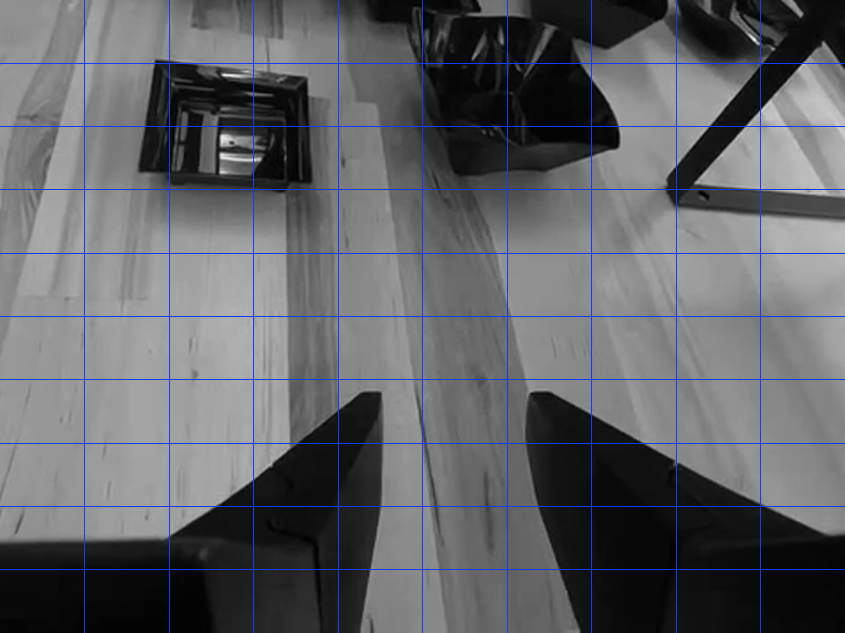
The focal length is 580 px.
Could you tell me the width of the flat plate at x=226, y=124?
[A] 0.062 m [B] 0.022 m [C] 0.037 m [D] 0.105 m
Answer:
A
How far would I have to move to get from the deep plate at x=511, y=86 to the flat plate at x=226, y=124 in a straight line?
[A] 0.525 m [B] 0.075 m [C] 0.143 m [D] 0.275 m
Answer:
C
